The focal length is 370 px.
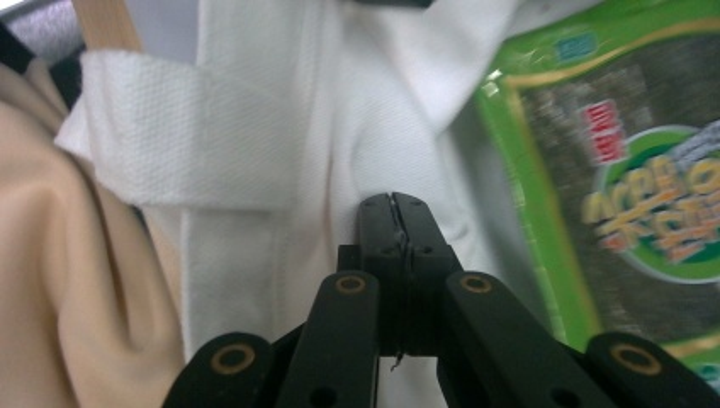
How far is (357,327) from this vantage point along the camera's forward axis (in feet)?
0.200

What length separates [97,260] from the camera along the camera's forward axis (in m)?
0.204

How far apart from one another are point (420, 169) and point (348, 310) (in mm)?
43

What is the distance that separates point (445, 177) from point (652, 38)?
0.095 meters

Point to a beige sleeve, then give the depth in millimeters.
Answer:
(77, 281), 203 millimeters

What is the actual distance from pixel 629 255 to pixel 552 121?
0.049 meters

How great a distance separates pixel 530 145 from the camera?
12.1 centimetres

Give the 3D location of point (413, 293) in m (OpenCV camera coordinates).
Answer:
(0.012, 0.019, 0.079)

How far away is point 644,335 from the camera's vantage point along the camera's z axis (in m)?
0.109

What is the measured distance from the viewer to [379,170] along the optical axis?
0.309ft

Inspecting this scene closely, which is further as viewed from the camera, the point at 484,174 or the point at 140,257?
the point at 140,257

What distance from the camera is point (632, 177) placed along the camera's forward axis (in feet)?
0.390

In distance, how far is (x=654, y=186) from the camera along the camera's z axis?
4.64 inches

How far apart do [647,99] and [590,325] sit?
0.252ft

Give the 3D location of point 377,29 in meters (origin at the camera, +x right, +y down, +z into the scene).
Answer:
(0.006, -0.052, 0.110)

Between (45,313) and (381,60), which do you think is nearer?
(381,60)

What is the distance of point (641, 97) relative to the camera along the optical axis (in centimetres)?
12.1

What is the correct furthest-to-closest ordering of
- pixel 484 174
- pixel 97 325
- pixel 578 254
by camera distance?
pixel 97 325
pixel 484 174
pixel 578 254
